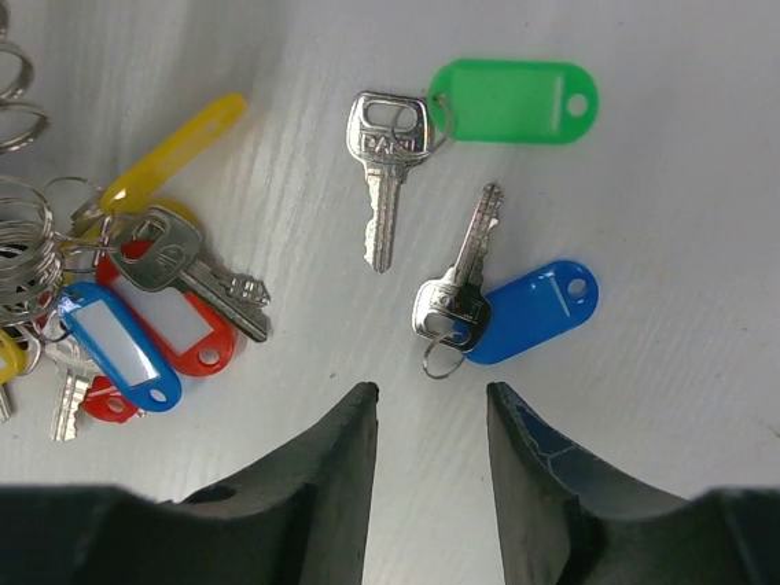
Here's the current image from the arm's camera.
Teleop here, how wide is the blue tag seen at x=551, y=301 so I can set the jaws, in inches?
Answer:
About 0.9 in
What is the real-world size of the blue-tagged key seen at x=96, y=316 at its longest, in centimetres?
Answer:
About 4.8 cm
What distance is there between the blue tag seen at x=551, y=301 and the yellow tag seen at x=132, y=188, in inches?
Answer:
About 5.1 in
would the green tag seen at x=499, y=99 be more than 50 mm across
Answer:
No
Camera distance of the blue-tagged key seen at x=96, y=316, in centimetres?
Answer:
About 16.2 cm
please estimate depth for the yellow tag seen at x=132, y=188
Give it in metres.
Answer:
About 0.153 m
